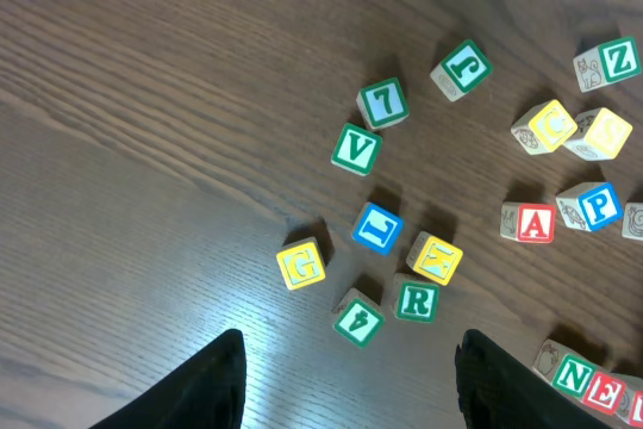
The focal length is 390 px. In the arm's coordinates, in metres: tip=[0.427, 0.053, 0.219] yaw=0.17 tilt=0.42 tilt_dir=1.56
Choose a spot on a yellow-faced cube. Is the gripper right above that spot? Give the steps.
Yellow-faced cube: at (299, 256)
Spot straight below the gripper: (325, 242)
Gap right in the picture: about -0.019 m
Gap up in the picture: about -0.007 m
Picture right, in the arm's axes = (cos(yaw), sin(yaw)) = (cos(0.17), sin(0.17)) = (0.986, 0.169)
Picture up, in the arm's axes = (-sin(yaw), cos(yaw)) = (-0.169, 0.986)
Move = gap right * picture right + gap up * picture up = -0.019 * (0.986, 0.169) + (-0.007) * (-0.169, 0.986) = (-0.018, -0.010) m
Goal = tip + move = (0.427, 0.053) + (-0.018, -0.010) = (0.409, 0.043) m
Length of the move = sqrt((-0.018)^2 + (-0.010)^2) = 0.021 m
Lined up (within 0.02 m)? 0.021 >= 0.02, so no
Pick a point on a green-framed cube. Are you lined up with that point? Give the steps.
Green-framed cube: at (360, 143)
Spot straight below the gripper: (325, 242)
Gap right in the picture: about 0.025 m
Gap up in the picture: about 0.077 m
Picture right, in the arm's axes = (cos(yaw), sin(yaw)) = (cos(0.17), sin(0.17)) = (0.986, 0.169)
Picture up, in the arm's axes = (-sin(yaw), cos(yaw)) = (-0.169, 0.986)
Move = gap right * picture right + gap up * picture up = 0.025 * (0.986, 0.169) + 0.077 * (-0.169, 0.986) = (0.012, 0.080) m
Goal = tip + move = (0.427, 0.053) + (0.012, 0.080) = (0.439, 0.133) m
Length of the move = sqrt(0.012^2 + 0.080^2) = 0.081 m
Lined up (within 0.02 m)? 0.081 >= 0.02, so no
